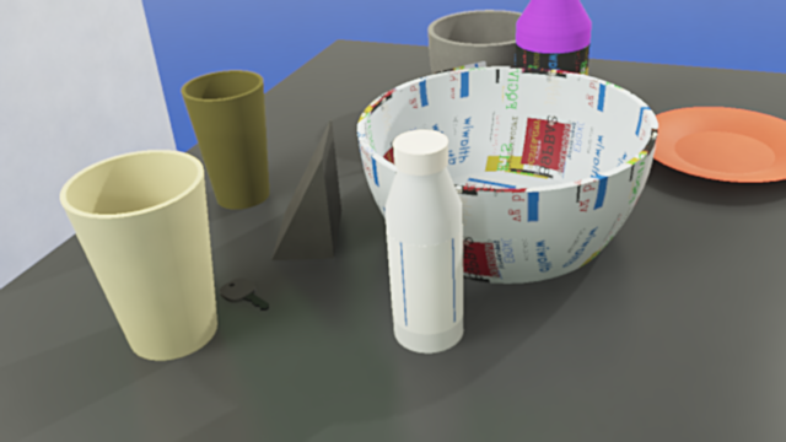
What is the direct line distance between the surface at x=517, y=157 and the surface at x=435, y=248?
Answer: 251 mm
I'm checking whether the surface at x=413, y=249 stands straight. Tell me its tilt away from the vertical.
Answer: 0 degrees
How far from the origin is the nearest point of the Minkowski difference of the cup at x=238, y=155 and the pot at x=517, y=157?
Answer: 87 mm
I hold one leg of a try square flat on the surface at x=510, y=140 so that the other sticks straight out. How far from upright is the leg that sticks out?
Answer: 68 degrees
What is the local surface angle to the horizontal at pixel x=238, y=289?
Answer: 1 degree
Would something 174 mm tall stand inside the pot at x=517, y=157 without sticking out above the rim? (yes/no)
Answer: No
